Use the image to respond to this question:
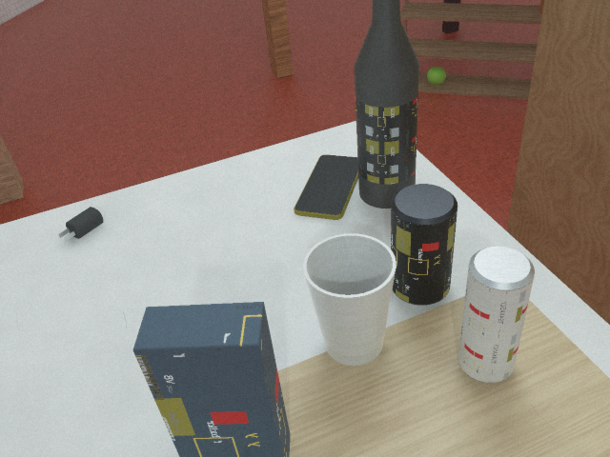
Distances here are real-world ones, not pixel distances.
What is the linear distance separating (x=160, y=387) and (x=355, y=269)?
239mm

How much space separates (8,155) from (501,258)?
6.259ft

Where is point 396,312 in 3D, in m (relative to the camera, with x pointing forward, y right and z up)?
(0.641, 0.100, -0.092)

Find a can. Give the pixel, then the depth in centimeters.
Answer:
[422,242], 58.3 centimeters

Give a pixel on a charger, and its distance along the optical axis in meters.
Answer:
[82, 224], 0.783 meters

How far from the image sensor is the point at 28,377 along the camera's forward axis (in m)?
0.620

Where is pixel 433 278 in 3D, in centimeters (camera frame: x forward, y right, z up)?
(61.6, 13.4, -5.2)

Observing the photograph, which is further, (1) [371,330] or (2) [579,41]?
(2) [579,41]

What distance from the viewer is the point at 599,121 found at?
3.132ft

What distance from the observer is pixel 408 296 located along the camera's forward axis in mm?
639

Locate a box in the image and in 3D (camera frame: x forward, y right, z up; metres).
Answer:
(214, 379), at (0.421, -0.064, -0.108)

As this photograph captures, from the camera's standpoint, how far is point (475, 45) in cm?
226.3

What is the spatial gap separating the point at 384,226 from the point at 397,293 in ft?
0.423

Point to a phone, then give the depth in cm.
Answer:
(329,188), 81.6 cm

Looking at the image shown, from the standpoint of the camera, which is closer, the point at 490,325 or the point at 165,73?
the point at 490,325

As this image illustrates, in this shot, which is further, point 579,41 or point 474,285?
point 579,41

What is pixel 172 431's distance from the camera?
467mm

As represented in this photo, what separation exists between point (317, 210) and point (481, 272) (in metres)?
0.323

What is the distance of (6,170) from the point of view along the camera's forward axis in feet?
6.358

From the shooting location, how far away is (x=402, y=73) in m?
0.664

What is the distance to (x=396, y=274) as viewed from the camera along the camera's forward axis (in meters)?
0.636
